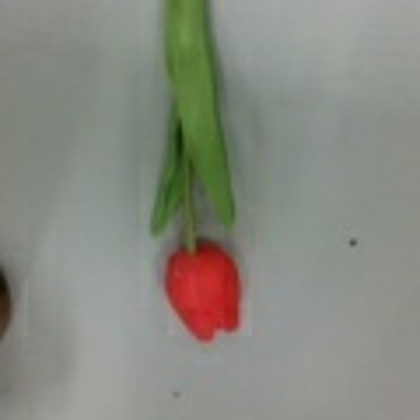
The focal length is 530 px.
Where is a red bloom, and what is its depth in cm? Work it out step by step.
Location: (204, 292)
Edges: (174, 302), (240, 280)
Size in the image = √((240 - 174)² + (302 - 280)²) = 70 px
Actual size ≈ 3.1 cm
Depth = focal length · actual size / size in the image = 530 · 3.1 / 70 = 23.5 cm
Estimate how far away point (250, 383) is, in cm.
27.6
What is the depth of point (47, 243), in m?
0.250
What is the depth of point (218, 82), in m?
0.222
